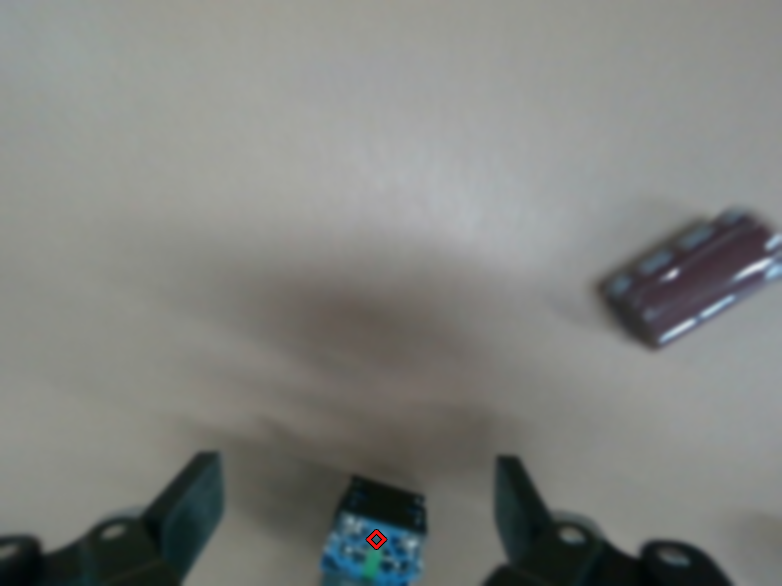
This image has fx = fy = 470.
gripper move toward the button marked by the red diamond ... right by 5 millimeters, then down by 31 millimeters, then forward by 6 millimeters
